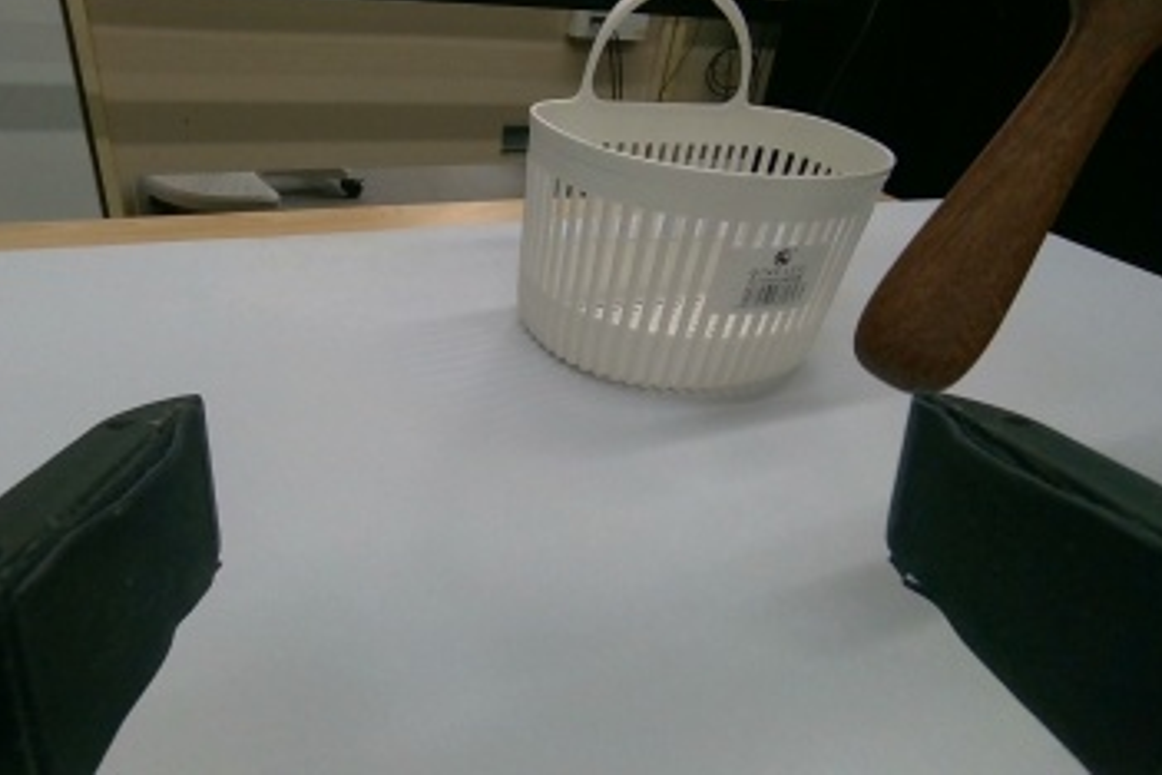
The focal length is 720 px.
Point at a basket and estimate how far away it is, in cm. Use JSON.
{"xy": [696, 203], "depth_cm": 26.6}
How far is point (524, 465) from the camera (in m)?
0.269
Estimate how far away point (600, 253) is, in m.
0.293
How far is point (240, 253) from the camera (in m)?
0.404
